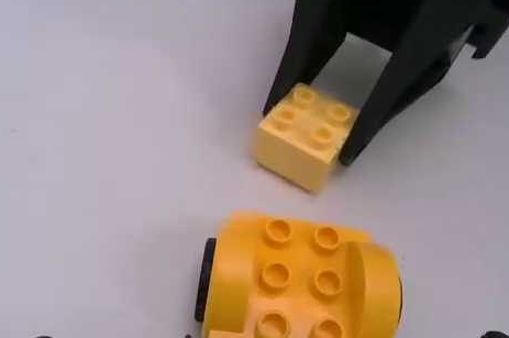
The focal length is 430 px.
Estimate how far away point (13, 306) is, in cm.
13.5
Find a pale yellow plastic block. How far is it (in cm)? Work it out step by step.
Position in the image: (299, 138)
Opposite edges: (281, 176), (322, 94)
Apparent size = √((322 - 281)² + (176 - 94)²) = 92 px
Actual size ≈ 4.0 cm
Depth = focal length × actual size / apparent size = 430 × 4.0 / 92 = 18.7 cm
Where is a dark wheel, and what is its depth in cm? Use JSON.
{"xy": [209, 250], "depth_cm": 13.1}
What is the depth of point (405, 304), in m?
0.160
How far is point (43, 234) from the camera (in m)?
0.151
